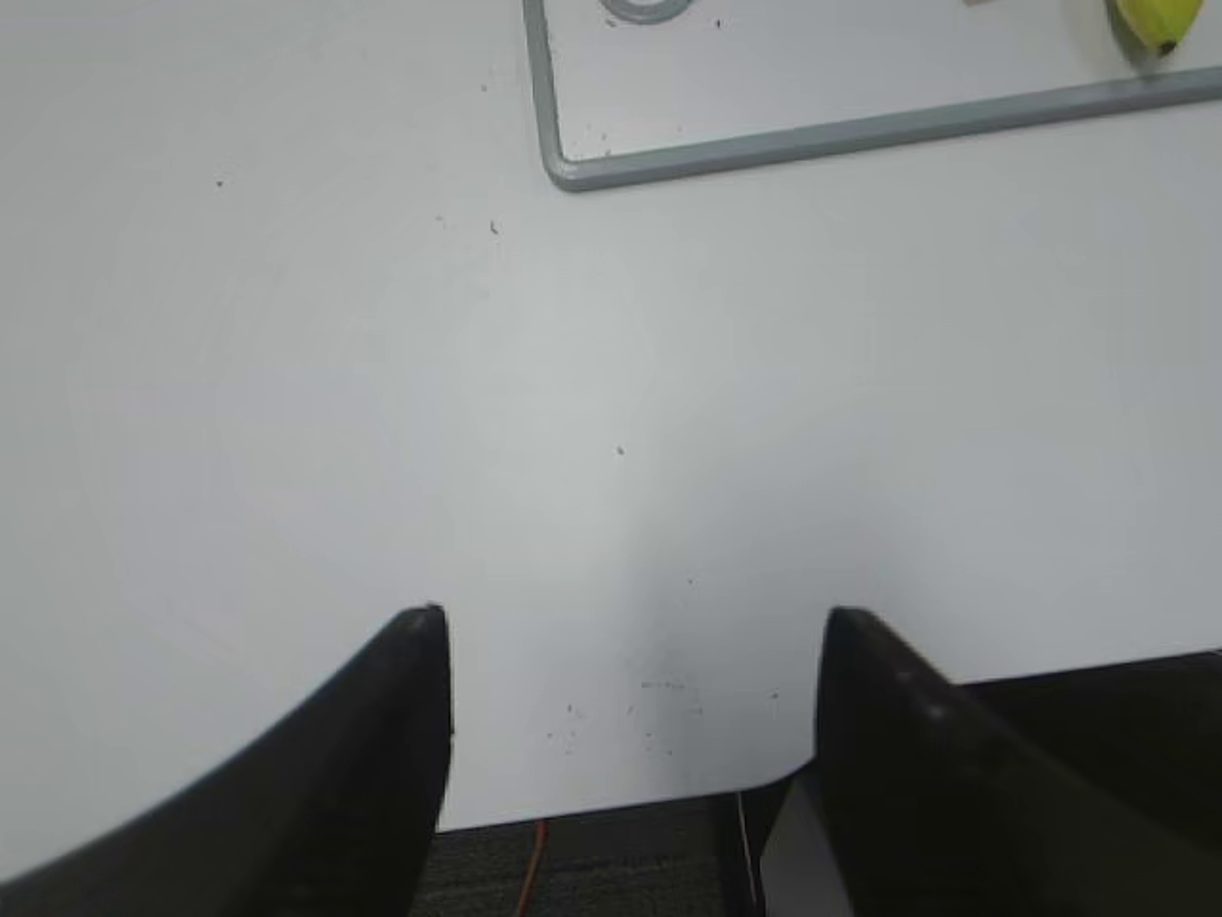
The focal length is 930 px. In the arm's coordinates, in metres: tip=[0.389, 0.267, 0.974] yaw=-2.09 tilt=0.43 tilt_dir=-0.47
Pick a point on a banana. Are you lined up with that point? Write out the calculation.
Banana: at (1169, 29)
Where the gripper would land: (636, 559)
Gap right in the image ≈ 0.172 m
Gap up in the image ≈ 0.177 m
Image right, in the arm's axes = (cos(yaw), sin(yaw)) = (cos(-2.09), sin(-2.09)) = (-0.496, -0.868)
Image up, in the arm's axes = (-sin(yaw), cos(yaw)) = (0.868, -0.496)
Move = gap right * image right + gap up * image up = 0.172 * (-0.496, -0.868) + 0.177 * (0.868, -0.496) = (0.068, -0.237) m
Goal = tip + move = (0.389, 0.267) + (0.068, -0.237) = (0.457, 0.030) m
Distance to move = sqrt(0.068^2 + (-0.237)^2) = 0.247 m
Lined up (within 0.02 m)? 0.247 >= 0.02, so no
